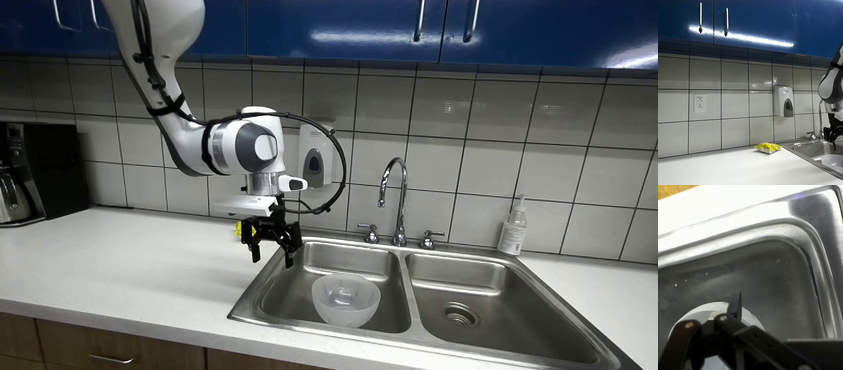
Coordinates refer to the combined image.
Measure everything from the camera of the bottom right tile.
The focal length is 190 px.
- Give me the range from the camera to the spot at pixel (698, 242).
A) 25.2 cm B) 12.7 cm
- A)
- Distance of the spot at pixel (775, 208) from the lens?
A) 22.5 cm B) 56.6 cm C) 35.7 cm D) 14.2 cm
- A)
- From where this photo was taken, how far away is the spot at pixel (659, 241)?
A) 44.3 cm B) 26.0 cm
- B)
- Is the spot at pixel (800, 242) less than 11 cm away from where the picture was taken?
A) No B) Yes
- A)
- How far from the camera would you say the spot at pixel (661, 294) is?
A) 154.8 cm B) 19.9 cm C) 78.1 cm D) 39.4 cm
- D)
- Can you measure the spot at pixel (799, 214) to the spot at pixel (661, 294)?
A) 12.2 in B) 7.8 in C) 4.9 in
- A)
